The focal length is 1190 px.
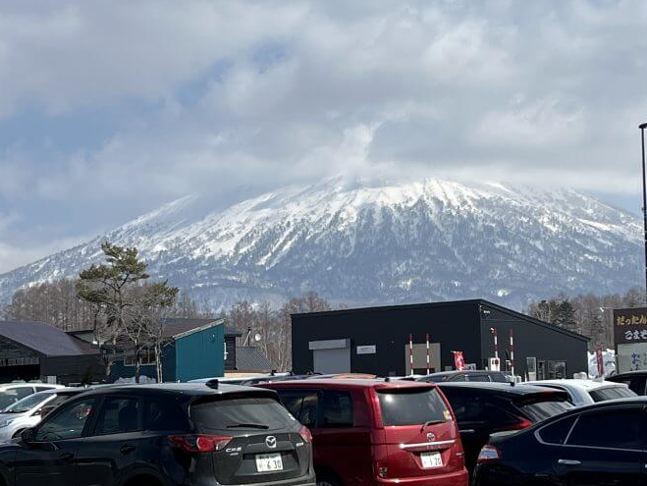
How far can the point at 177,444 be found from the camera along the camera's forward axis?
35.9ft

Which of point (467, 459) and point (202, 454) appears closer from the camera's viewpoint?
point (202, 454)

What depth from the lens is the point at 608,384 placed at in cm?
1867

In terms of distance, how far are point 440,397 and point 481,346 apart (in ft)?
178

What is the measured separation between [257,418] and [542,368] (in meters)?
63.4

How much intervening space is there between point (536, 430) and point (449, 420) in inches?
69.0

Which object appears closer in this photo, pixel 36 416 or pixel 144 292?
pixel 36 416

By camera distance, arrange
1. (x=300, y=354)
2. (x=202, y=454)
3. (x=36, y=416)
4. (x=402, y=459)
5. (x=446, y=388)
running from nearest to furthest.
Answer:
1. (x=202, y=454)
2. (x=402, y=459)
3. (x=446, y=388)
4. (x=36, y=416)
5. (x=300, y=354)

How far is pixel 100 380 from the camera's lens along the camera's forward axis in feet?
241

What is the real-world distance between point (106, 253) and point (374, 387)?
224 feet

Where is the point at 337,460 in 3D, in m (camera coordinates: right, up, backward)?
(0.15, -2.40, -13.00)

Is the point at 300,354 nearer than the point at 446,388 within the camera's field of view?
No

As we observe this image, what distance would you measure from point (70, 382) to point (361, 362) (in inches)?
764

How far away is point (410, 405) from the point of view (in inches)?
523

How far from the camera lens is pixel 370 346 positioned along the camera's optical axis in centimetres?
6974

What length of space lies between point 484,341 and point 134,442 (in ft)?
188

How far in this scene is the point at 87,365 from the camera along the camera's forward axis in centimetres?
7649

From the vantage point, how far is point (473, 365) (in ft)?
216

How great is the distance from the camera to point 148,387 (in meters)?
11.7

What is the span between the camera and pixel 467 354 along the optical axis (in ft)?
222

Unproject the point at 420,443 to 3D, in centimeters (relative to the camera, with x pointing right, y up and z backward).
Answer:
(107, -221, -1307)

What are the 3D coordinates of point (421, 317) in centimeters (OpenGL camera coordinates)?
(571, -434, -6897)

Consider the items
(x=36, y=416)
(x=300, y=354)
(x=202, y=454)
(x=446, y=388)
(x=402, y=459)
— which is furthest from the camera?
(x=300, y=354)
